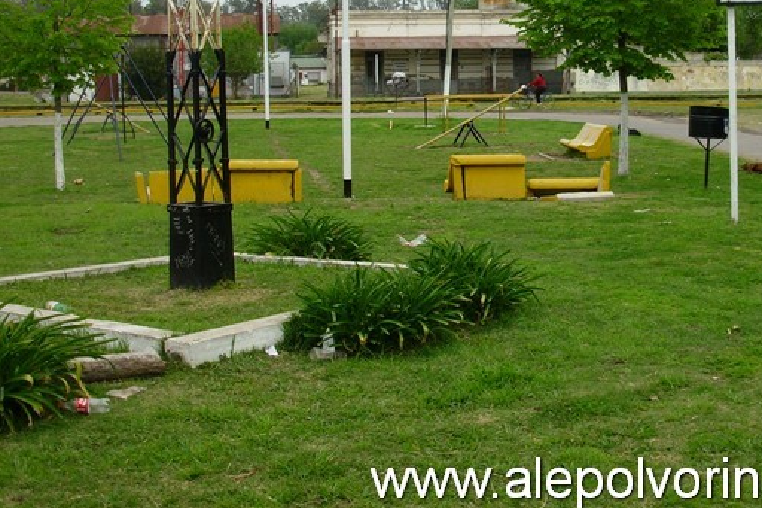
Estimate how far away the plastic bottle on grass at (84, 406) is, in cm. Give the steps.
Edges: (65, 406), (110, 406)
Physical size ≈ 22.2 cm
Size in the image = 110 - 65 = 45 px
Focal length ≈ 1150 px
Depth = focal length · physical size / size in the image = 1150 · 22.2 / 45 = 567.3 cm
